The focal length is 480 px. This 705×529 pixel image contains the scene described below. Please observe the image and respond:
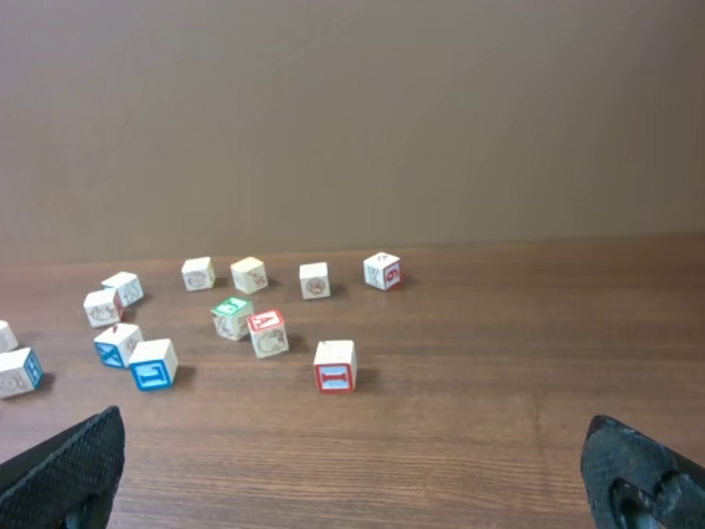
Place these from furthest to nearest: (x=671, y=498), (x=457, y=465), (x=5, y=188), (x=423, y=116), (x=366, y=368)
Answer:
(x=5, y=188) > (x=423, y=116) > (x=366, y=368) > (x=457, y=465) > (x=671, y=498)

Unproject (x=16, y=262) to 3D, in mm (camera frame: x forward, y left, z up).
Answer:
(721, 511, 3)

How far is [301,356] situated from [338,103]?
301mm

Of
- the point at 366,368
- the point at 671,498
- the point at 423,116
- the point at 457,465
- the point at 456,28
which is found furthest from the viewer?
the point at 423,116

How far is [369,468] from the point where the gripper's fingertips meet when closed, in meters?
0.241

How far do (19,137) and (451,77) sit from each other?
0.562 metres

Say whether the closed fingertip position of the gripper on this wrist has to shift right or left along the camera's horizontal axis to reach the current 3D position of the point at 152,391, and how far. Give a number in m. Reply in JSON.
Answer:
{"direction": "left", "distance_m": 0.173}

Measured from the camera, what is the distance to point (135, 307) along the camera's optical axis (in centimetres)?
55.4

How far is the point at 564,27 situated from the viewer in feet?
1.628

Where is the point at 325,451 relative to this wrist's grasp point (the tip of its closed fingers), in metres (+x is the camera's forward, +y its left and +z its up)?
(0.235, 0.019, -0.095)

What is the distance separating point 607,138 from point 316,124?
1.108 feet

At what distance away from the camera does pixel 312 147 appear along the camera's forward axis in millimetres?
587

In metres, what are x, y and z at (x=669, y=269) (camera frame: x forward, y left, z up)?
(0.504, -0.338, -0.005)

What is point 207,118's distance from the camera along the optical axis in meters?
0.585

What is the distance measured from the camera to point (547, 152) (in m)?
0.556

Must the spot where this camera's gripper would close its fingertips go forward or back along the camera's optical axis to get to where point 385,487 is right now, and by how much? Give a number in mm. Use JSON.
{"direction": "forward", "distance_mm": 205}

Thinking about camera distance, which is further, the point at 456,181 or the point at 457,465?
the point at 456,181

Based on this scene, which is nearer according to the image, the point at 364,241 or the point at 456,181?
the point at 456,181

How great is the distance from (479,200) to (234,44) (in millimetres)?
344

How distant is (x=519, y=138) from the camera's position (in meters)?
0.554

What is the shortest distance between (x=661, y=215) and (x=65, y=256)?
0.815 meters

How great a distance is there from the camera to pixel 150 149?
61.3 centimetres

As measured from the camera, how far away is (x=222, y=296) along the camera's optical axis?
55.7cm

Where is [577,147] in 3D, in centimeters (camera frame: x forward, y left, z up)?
(55.0, -26.2, 13.6)

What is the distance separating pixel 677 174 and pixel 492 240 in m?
0.222

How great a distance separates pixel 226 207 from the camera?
0.637m

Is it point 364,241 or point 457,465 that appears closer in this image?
point 457,465
